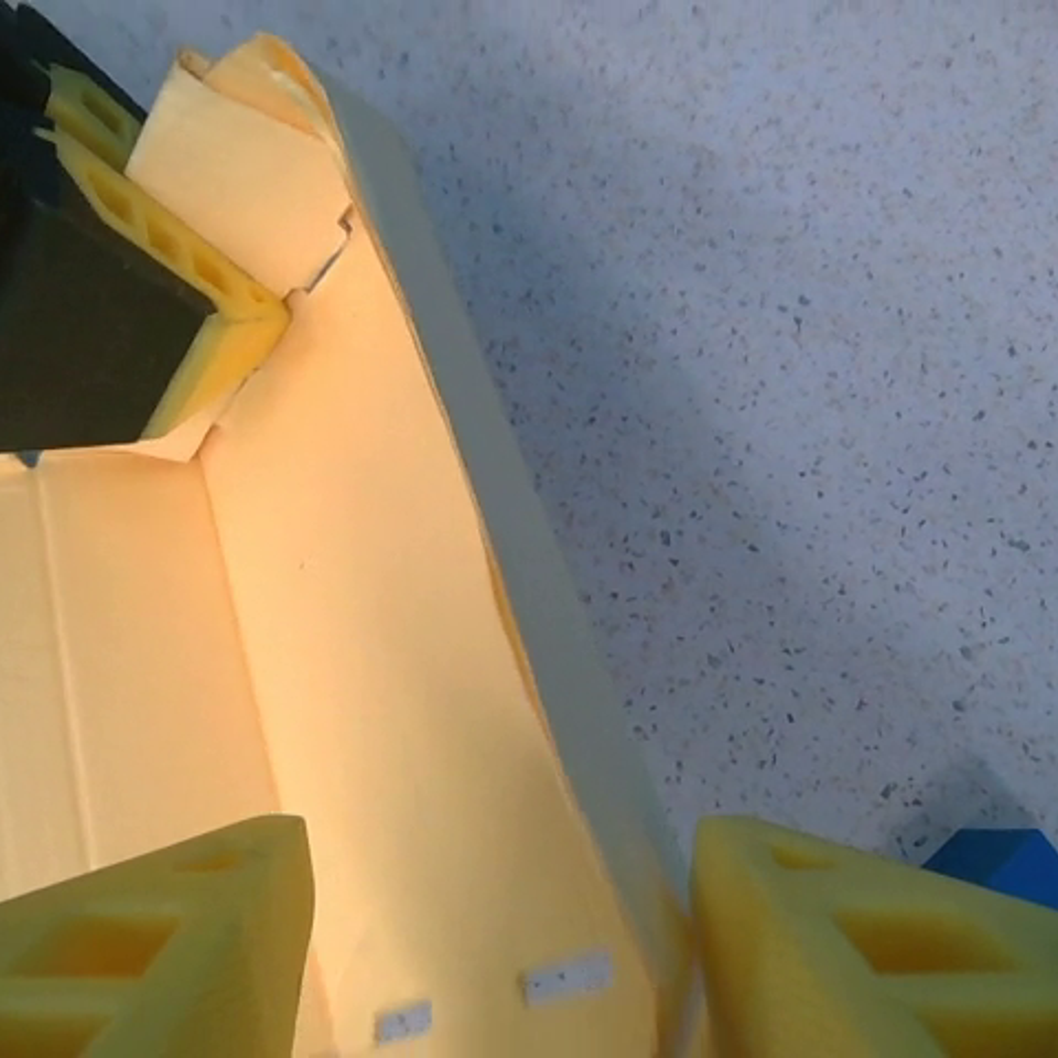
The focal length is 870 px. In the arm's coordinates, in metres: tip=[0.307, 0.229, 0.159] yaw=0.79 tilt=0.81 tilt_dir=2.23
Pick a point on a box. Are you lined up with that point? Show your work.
Box: at (300, 607)
Spot straight below the gripper: (427, 852)
Error right in the image ≈ -0.031 m
Error up in the image ≈ 0.051 m
Image right, in the arm's axes = (cos(yaw), sin(yaw)) = (cos(0.79), sin(0.79)) = (0.704, 0.710)
Image up, in the arm's axes = (-sin(yaw), cos(yaw)) = (-0.710, 0.704)
Move = error right · image right + error up · image up = -0.031 · (0.704, 0.710) + 0.051 · (-0.710, 0.704) = (-0.058, 0.014) m
New position = tip + move = (0.307, 0.229) + (-0.058, 0.014) = (0.249, 0.243) m
Length of the move = √((-0.058)² + 0.014²) = 0.060 m
Lined up (within 0.02 m)? 0.060 ≥ 0.02, so no
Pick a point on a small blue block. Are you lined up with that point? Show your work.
Small blue block: at (1021, 865)
Spot straight below the gripper: (427, 852)
Error right in the image ≈ 0.149 m
Error up in the image ≈ -0.006 m
Image right, in the arm's axes = (cos(yaw), sin(yaw)) = (cos(0.79), sin(0.79)) = (0.704, 0.710)
Image up, in the arm's axes = (-sin(yaw), cos(yaw)) = (-0.710, 0.704)
Move = error right · image right + error up · image up = 0.149 · (0.704, 0.710) + (-0.006) · (-0.710, 0.704) = (0.109, 0.102) m
New position = tip + move = (0.307, 0.229) + (0.109, 0.102) = (0.416, 0.331) m
Length of the move = √(0.109² + 0.102²) = 0.149 m
Lined up (within 0.02 m)? 0.149 ≥ 0.02, so no
